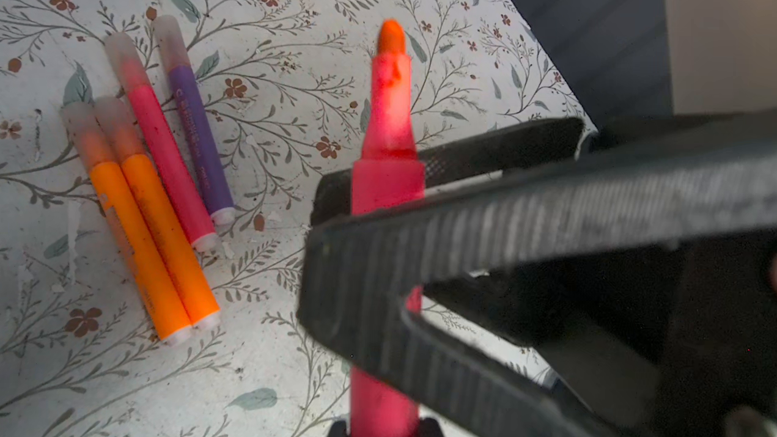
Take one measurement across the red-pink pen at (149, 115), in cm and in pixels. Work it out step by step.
Actual size: about 13.9 cm
Opposite edges: (113, 34), (209, 250)
Apparent size = sqrt((209 - 113)^2 + (250 - 34)^2) = 236 px
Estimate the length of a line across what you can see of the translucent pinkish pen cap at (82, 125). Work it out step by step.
Actual size: about 3.4 cm
Opposite edges: (72, 102), (99, 163)
Apparent size = sqrt((99 - 72)^2 + (163 - 102)^2) = 67 px
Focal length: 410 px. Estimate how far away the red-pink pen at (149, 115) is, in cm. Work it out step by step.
Depth = focal length * actual size / apparent size = 410 * 13.9 / 236 = 24.1 cm
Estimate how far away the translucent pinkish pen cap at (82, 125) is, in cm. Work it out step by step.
Depth = focal length * actual size / apparent size = 410 * 3.4 / 67 = 20.8 cm
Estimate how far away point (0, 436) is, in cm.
17.6
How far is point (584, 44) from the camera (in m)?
0.560
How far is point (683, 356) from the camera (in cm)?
6.4
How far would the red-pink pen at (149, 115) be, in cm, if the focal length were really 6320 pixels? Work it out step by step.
Depth = focal length * actual size / apparent size = 6320 * 13.9 / 236 = 372.2 cm
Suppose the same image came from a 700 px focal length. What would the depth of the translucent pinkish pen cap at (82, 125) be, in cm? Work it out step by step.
Depth = focal length * actual size / apparent size = 700 * 3.4 / 67 = 35.5 cm
